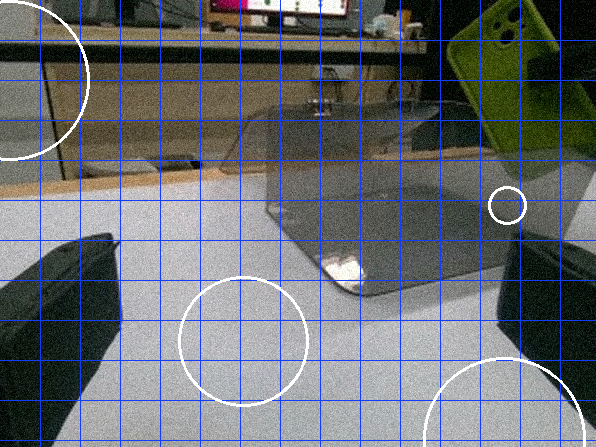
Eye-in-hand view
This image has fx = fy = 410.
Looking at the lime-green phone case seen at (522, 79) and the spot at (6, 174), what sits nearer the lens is the lime-green phone case seen at (522, 79).
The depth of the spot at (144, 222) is 35.2 centimeters.
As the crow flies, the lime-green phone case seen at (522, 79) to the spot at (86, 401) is 40.2 centimeters.
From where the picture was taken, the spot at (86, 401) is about 18.5 centimeters away.
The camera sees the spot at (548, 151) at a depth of 29.6 centimeters.
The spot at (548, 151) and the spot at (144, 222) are 32.1 centimeters apart.
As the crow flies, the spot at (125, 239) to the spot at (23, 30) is 111.6 centimeters.
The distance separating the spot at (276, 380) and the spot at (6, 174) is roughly 136.5 centimeters.
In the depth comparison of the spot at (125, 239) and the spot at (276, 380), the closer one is the spot at (276, 380).
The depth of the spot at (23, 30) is 106.4 centimeters.
